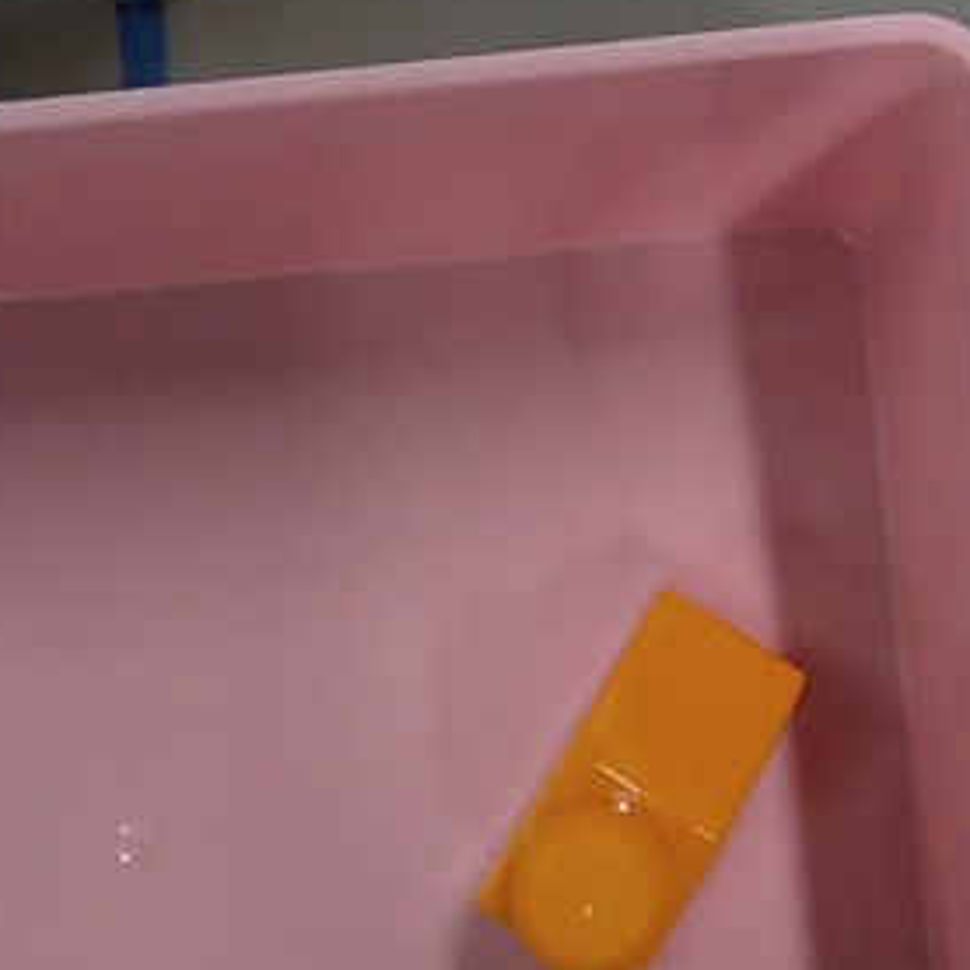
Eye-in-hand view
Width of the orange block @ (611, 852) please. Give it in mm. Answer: 31 millimetres
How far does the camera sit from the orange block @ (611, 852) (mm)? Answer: 257 millimetres
